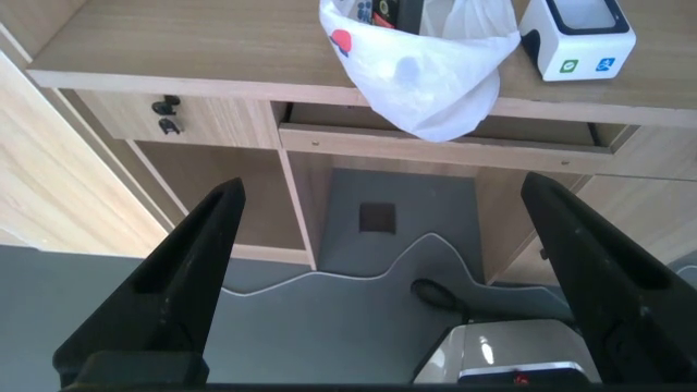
Pixel (40, 195) appears at a camera distance of 0.792 metres.
Between pixel (371, 369) and pixel (110, 135), the greater distance from the camera belongs to pixel (371, 369).
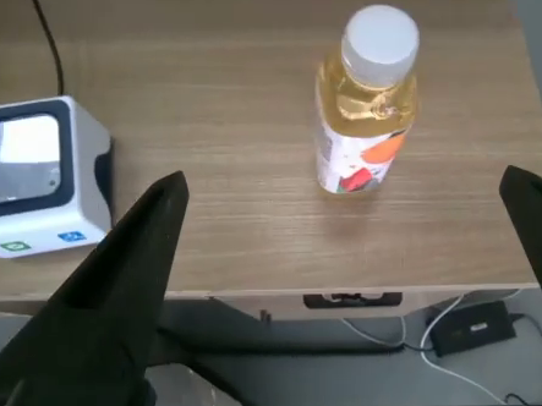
Pixel (226, 12) appears at a camera distance of 0.453 metres.
Between pixel (300, 118) and pixel (110, 270), the greater distance from the camera belongs to pixel (300, 118).
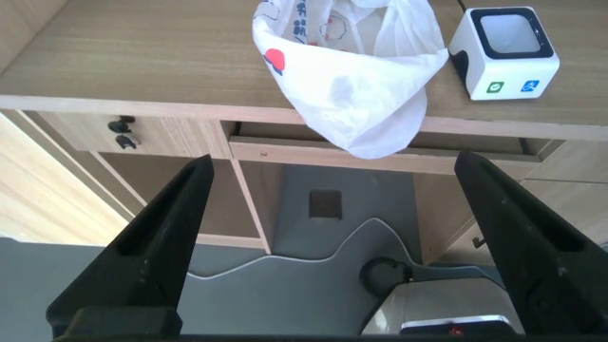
Pixel (563, 119) appears at a camera distance of 0.406 metres.
Between pixel (326, 28) and pixel (443, 275), the greater distance from the camera belongs to pixel (443, 275).
